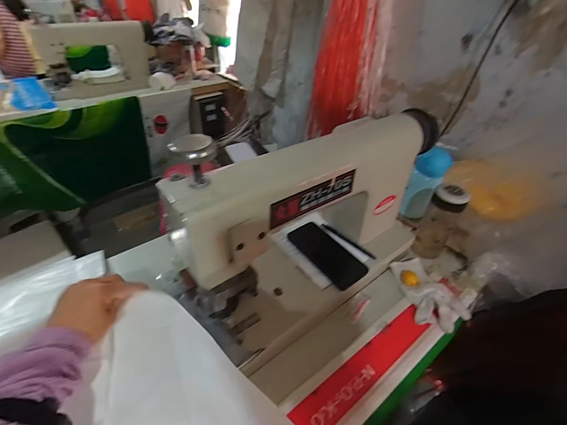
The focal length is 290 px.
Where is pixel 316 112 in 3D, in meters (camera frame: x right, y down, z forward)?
(0.129, -0.392, 1.152)

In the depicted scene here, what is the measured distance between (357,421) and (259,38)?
155.1cm

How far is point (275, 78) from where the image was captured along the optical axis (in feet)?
5.02

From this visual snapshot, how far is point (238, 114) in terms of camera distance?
1.87 m

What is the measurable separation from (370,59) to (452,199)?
658mm

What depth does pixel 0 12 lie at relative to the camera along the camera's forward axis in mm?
1785

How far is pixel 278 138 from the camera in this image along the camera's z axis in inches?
69.34

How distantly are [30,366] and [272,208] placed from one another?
29.7 centimetres

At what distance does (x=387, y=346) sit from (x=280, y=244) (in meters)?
0.27

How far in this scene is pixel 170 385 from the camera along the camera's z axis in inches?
15.62

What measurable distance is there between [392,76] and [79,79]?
149.5cm

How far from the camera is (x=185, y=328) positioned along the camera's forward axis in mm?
431

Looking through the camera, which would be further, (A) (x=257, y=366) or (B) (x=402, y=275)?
(B) (x=402, y=275)

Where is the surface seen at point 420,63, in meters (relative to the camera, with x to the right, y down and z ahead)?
(0.451, -0.492, 0.970)

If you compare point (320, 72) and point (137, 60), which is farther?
point (137, 60)

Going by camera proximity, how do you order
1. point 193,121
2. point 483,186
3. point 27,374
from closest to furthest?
point 27,374, point 483,186, point 193,121

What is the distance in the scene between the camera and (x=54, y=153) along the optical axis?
140.4 cm

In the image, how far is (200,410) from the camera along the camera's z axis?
0.39m

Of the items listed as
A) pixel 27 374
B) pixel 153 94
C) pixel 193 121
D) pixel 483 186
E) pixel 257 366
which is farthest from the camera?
pixel 193 121

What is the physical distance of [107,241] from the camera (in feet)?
5.57

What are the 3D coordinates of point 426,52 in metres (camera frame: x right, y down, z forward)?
(0.459, -0.514, 0.944)

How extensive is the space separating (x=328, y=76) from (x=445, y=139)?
46.1cm

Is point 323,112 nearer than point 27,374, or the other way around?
point 27,374
